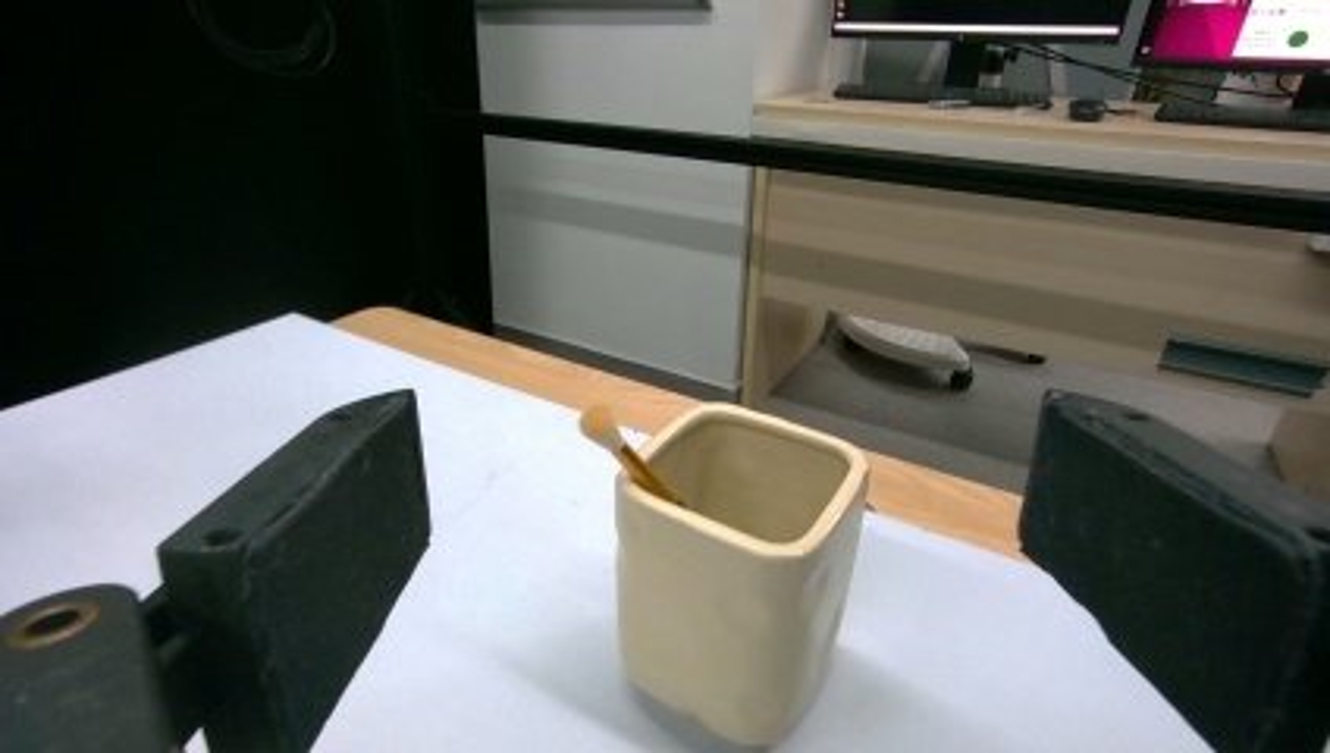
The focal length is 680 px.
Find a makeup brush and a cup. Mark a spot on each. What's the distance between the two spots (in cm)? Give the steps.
Makeup brush: at (597, 418), depth: about 23.4 cm
Cup: at (735, 560), depth: about 22.5 cm
Difference across the image: about 6.5 cm
Depth difference = 23.4 - 22.5 = 0.9 cm
Straight-line distance = sqrt(difference across the image^2 + depth difference^2) = sqrt(6.5^2 + 0.9^2) = 6.6 cm
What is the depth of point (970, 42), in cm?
154.9
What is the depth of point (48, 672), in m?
0.05
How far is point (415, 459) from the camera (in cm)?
9.1
